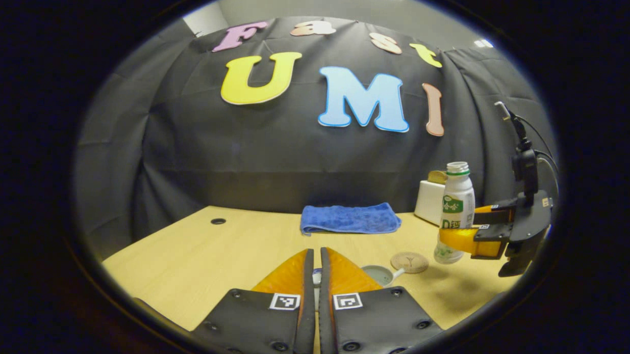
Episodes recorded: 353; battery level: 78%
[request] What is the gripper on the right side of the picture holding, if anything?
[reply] It is holding a white bottle with green on its label.
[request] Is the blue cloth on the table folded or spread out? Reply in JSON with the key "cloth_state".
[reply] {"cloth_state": "folded"}
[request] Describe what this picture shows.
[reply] A fisheye view of a light wooden table with a blue cloth and a few small items on it, two grippers, one of them holding a bottle, and a black curtain behind with colourful letters spelling "Fast UMI".
[request] What's the depth to the round cork coaster near [409, 262]? (Unit: cm)
[reply] approx. 29.3 centimeters
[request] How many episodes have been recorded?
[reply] 353 episodes
[request] Estimate the real-world distance between the round cork coaster near [409, 262] and point [337, 182]. (Unit: cm)
[reply] approx. 42.2 centimeters
